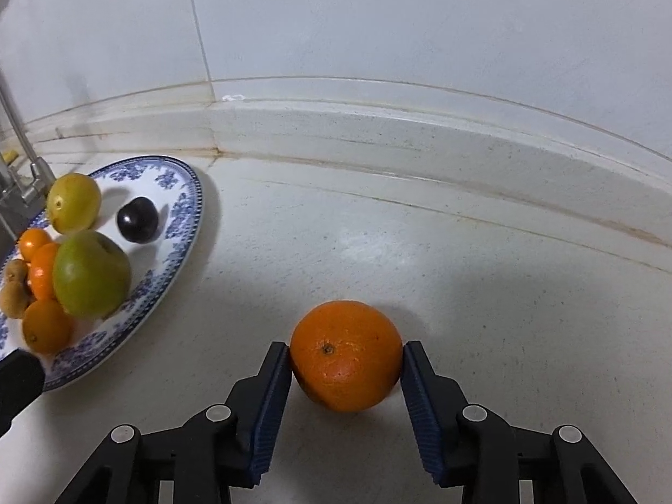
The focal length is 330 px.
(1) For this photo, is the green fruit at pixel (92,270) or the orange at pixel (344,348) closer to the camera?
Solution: the orange
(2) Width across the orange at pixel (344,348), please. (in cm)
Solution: 3.8 cm
